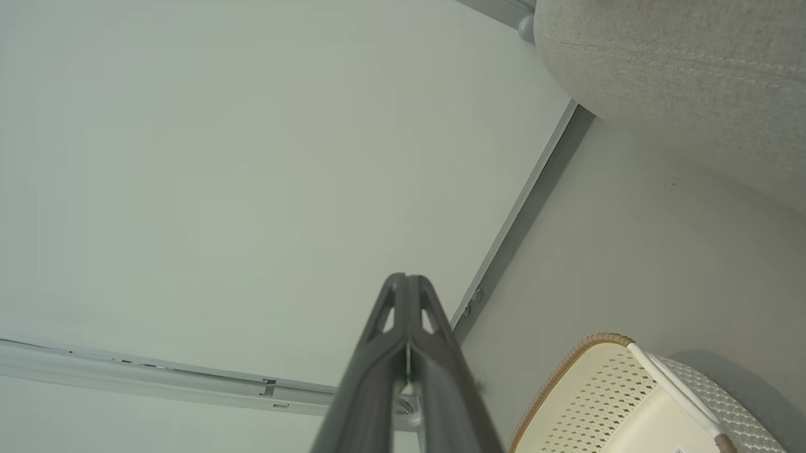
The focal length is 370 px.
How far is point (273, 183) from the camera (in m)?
0.739
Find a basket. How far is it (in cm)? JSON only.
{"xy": [644, 451], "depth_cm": 48.8}
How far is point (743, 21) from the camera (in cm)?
16.8
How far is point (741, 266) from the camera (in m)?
0.431
